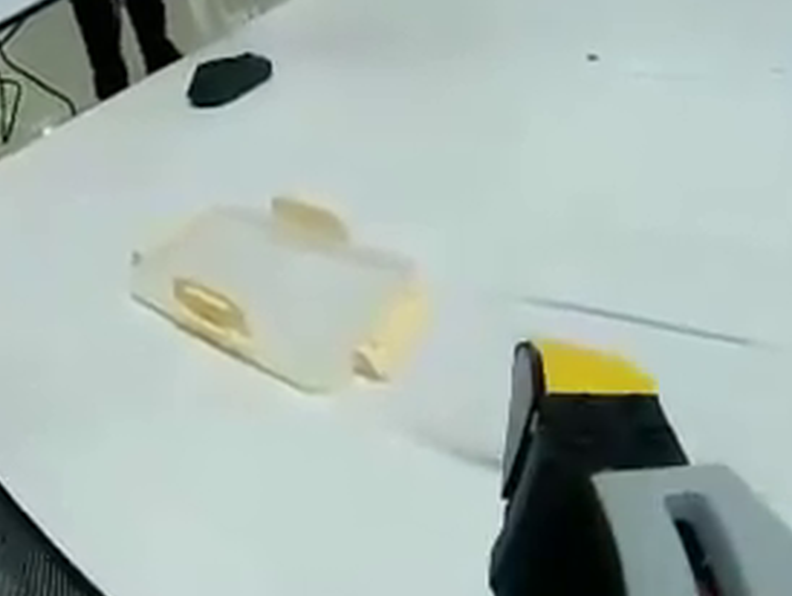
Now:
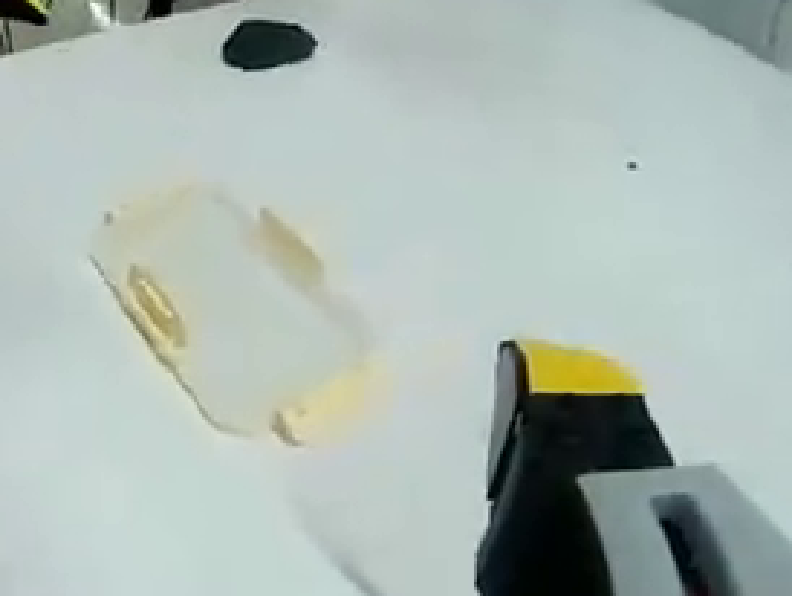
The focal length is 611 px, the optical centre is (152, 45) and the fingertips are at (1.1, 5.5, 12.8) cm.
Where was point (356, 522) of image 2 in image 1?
[465, 419]
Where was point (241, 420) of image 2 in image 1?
[326, 379]
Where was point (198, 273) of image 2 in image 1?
[235, 268]
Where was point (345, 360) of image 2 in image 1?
[395, 289]
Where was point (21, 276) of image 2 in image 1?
[73, 331]
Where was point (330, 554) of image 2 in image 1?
[448, 450]
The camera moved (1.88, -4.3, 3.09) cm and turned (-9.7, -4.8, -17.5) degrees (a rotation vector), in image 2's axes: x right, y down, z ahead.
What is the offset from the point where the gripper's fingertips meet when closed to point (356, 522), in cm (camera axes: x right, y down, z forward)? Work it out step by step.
Match in image 1: (465, 419)
Lens distortion: too large to triangulate
Depth by eye: about 20.6 cm
Right of the camera: about 9.4 cm
Down from the camera: about 22.0 cm
Offset = (right, down, depth) - fingertips = (9.4, 22.0, 20.6) - (1.1, 5.5, 12.8) = (8.3, 16.5, 7.8) cm
Between the fingers? no
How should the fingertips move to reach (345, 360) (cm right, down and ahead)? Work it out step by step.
Match in image 1: (395, 289)
Lens distortion: large, but it has little effect on this depth
Corrected for the turn = (395, 289) rotated by (9.7, 4.8, 17.5) degrees = (371, 249)
Disparity in y = 249 - 360 = -111 px
Pixels from centre = 249 - 45 = 204 px
Depth = (focal length * move down - pixels from centre * move ahead) / disparity = (611 * (-4.3) - 204 * 3.09) / (-111) = (-2627.3 - 630.36) / (-111) = -3257.66 / (-111) = 29.3 cm
Right of the camera: about 10.7 cm
Down from the camera: about 17.3 cm
Offset = (right, down, depth) - fingertips = (10.7, 17.3, 29.3) - (1.1, 5.5, 12.8) = (9.6, 11.8, 16.5) cm
Between the fingers? no
